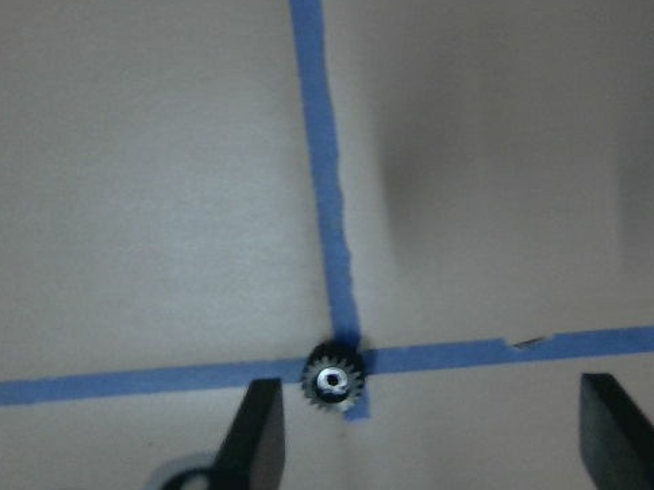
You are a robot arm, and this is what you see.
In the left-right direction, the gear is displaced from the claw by 1 inch to the left.
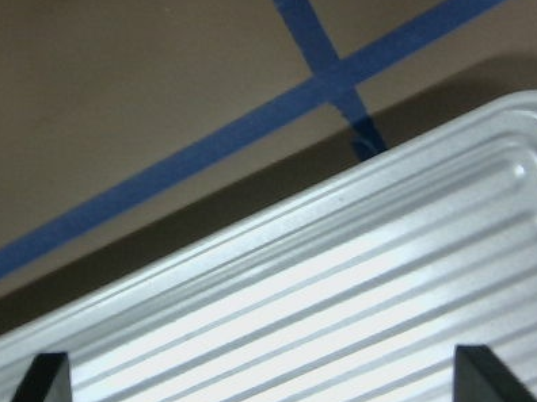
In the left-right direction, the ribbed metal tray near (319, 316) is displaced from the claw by 1 inch to the right.
